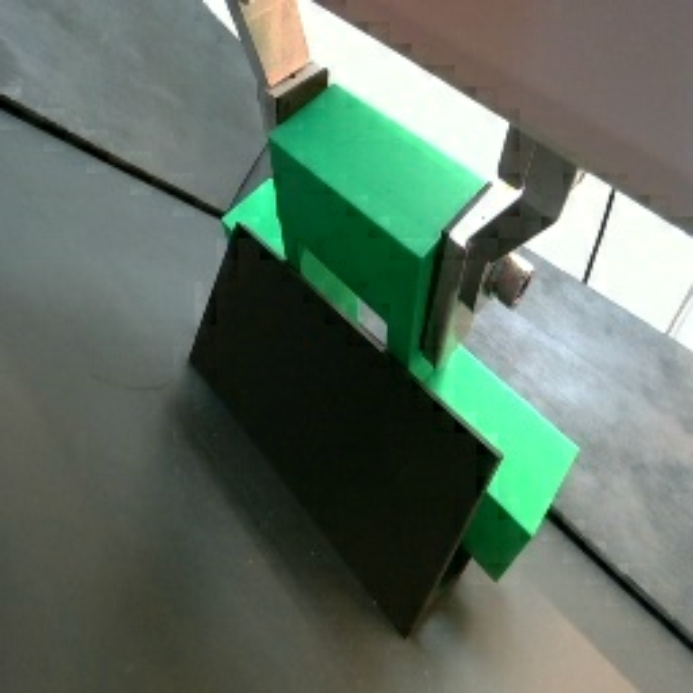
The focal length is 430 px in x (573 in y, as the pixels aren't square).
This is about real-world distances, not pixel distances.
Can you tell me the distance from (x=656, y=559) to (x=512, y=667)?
0.718 ft

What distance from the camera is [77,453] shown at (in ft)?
0.346

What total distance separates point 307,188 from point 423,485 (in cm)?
10.1

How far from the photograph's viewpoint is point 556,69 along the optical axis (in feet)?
0.249

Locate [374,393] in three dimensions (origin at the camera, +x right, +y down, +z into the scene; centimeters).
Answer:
(1.2, 1.1, 13.4)

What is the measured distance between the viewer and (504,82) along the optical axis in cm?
8.4

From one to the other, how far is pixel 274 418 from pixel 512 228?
93mm

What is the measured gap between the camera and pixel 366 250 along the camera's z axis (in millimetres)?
163

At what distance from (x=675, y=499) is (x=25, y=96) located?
1.785 ft

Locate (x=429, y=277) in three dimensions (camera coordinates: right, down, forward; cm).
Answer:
(3.3, -2.0, 15.4)

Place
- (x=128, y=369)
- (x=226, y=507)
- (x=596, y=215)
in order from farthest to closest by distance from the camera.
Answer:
(x=596, y=215)
(x=128, y=369)
(x=226, y=507)

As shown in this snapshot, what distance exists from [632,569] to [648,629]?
41mm

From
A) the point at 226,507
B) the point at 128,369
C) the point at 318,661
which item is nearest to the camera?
the point at 318,661

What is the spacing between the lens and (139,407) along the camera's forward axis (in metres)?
0.135

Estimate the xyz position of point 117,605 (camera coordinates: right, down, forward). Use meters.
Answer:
(-0.043, 0.037, 0.082)

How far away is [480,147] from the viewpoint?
1.852 feet

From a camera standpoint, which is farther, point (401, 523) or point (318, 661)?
point (401, 523)

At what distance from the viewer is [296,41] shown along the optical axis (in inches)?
7.21

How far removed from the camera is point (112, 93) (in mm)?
392

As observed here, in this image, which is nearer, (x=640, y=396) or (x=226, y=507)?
(x=226, y=507)

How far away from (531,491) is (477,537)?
0.035 metres

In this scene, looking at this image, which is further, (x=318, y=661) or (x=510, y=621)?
(x=510, y=621)

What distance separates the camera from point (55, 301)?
0.154 m
